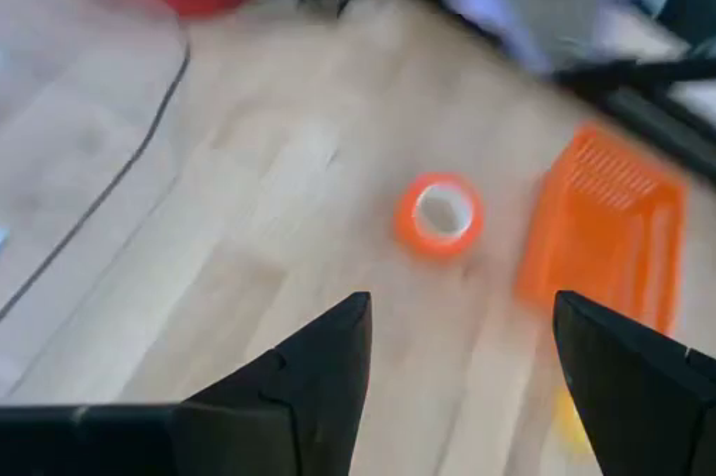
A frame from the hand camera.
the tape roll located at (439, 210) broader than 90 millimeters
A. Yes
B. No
B.
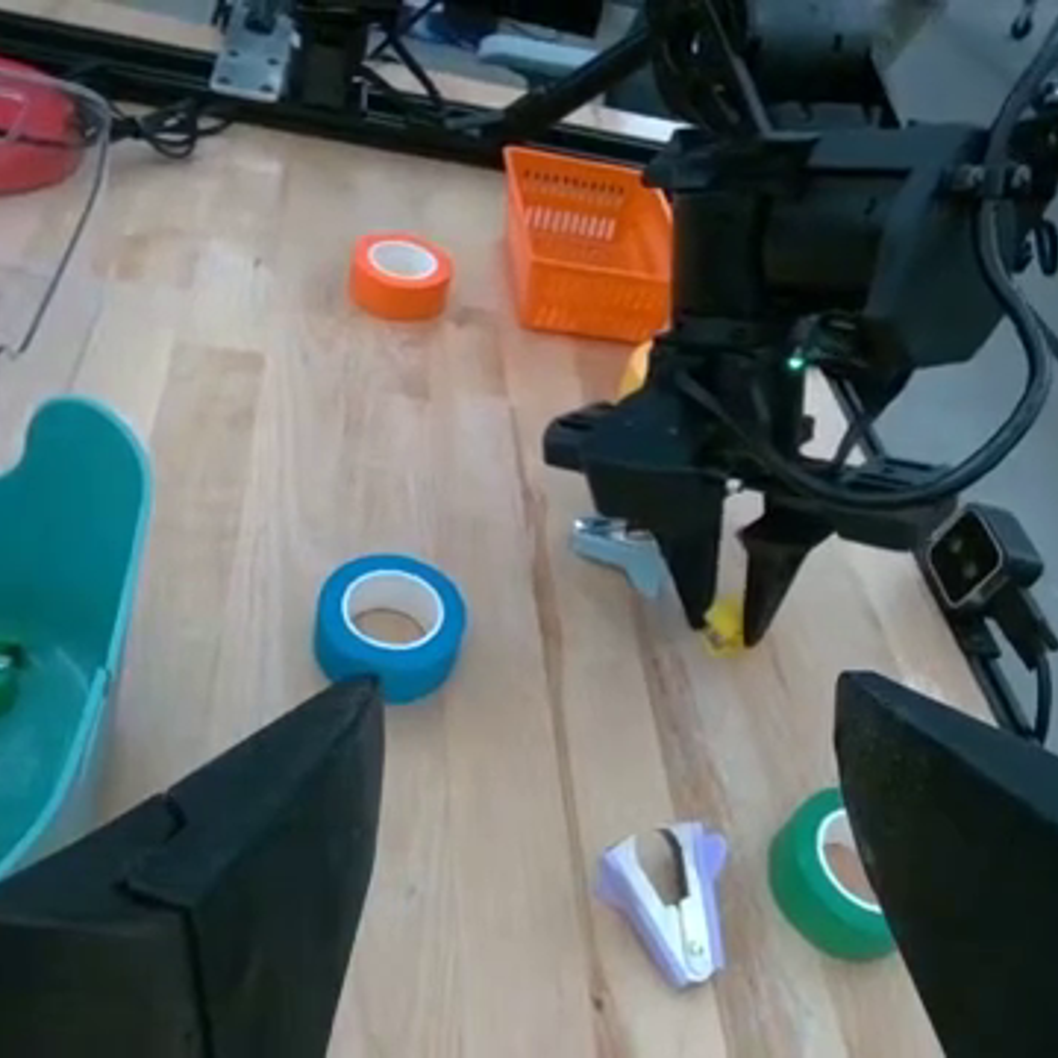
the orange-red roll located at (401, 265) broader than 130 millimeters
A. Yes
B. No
B.
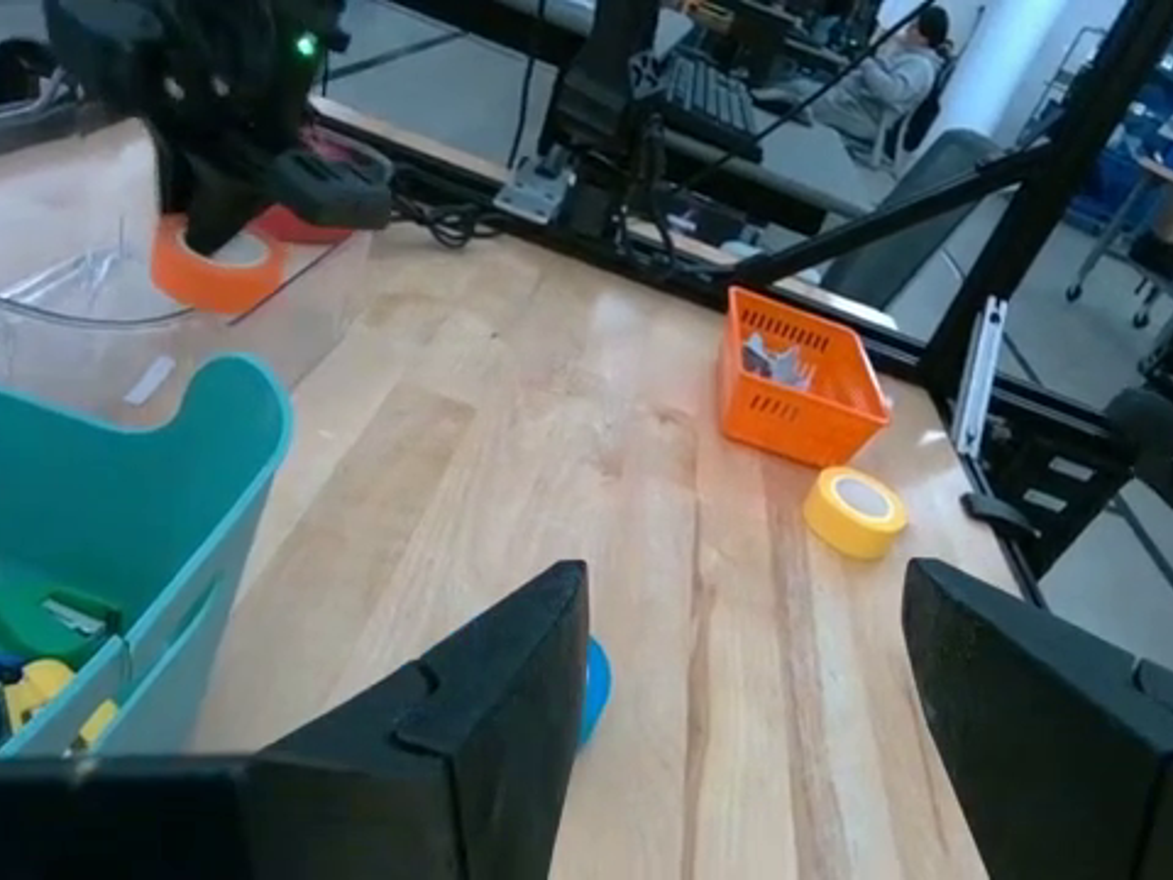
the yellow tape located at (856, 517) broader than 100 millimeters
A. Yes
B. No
B.
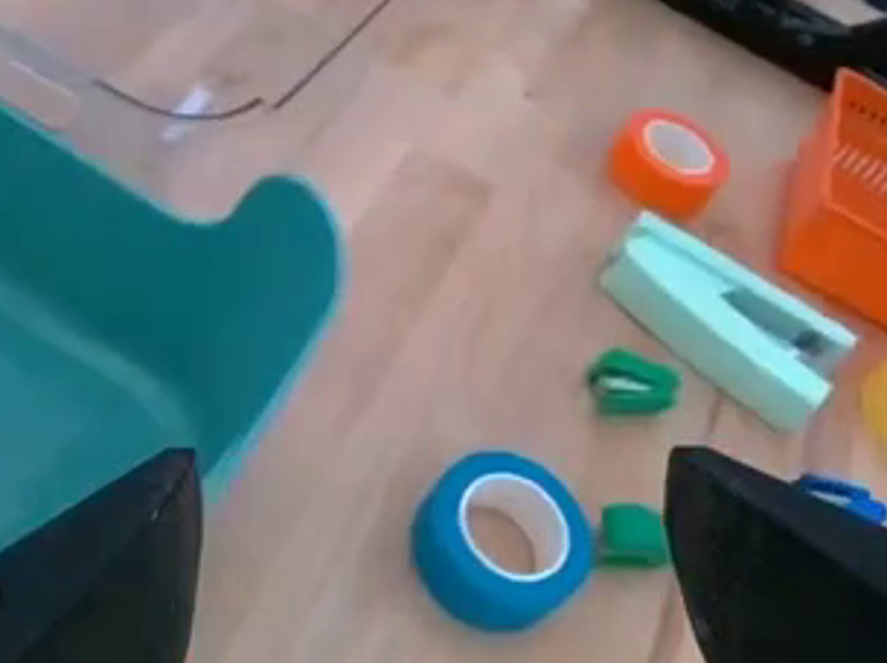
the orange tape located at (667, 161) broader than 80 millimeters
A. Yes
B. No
B.
